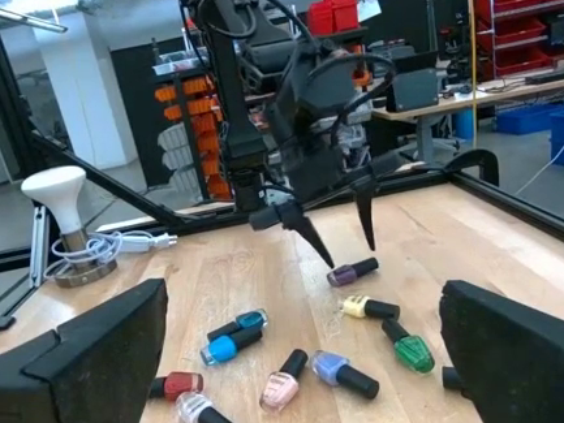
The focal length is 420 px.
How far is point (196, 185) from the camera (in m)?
2.918
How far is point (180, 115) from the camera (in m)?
2.848
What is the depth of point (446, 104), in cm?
214.1
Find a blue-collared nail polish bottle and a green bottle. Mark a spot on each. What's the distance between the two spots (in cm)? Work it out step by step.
Blue-collared nail polish bottle: at (222, 350), depth ≈ 39.4 cm
Green bottle: at (412, 352), depth ≈ 33.9 cm
Gap in the image plane ≈ 15.9 cm
Depth gap = 39.4 − 33.9 = 5.5 cm
Total distance = √(gap in the image plane² + depth gap²) = √(15.9² + 5.5²) = 16.8 cm
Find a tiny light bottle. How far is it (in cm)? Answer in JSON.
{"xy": [282, 384], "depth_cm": 33.4}
